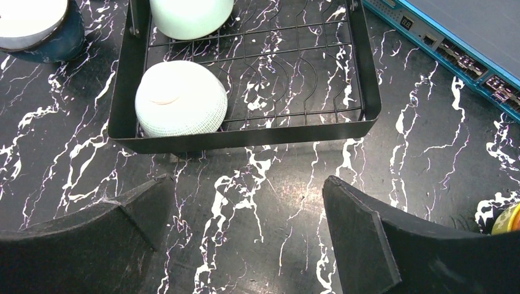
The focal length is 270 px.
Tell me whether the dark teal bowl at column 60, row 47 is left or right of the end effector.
left

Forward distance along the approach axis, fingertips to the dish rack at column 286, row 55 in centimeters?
25.3 centimeters

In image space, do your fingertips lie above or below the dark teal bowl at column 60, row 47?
below

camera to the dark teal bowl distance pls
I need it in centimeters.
36.7 centimeters

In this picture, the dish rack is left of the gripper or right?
right

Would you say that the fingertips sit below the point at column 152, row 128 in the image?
yes

